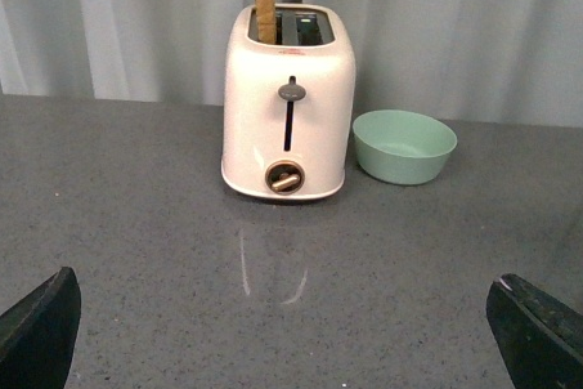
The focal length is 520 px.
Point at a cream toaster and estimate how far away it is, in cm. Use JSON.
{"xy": [290, 89], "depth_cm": 46.2}
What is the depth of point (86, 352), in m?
0.387
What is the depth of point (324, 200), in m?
0.568
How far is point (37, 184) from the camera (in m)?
0.591
